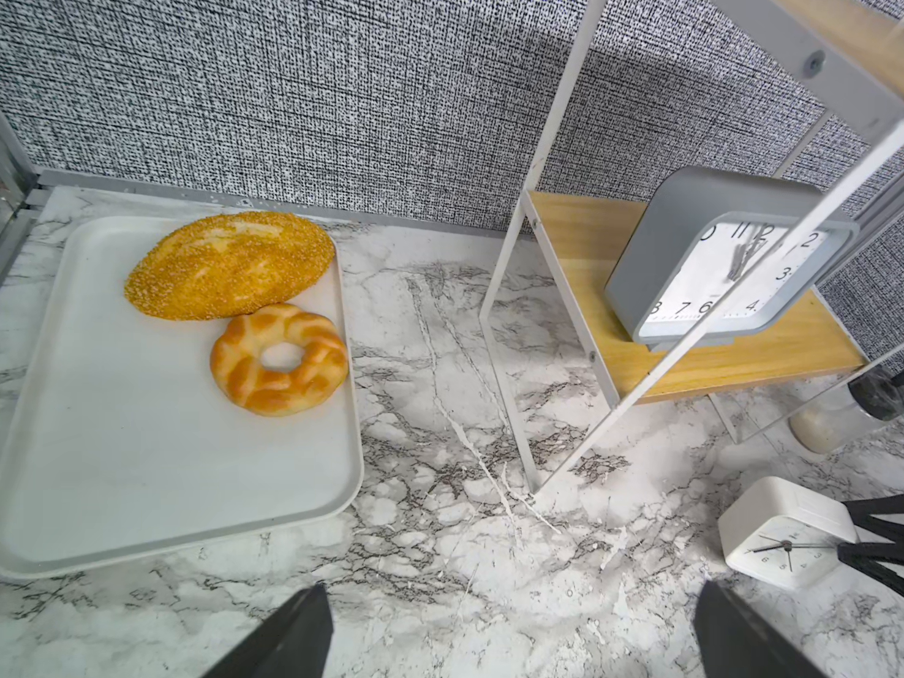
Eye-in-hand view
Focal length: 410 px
| the small white square clock at (785,527) left-right relation to gripper | Right. |
| the small white square clock at (785,527) approach-axis distance ahead of gripper | 18.9 cm. |
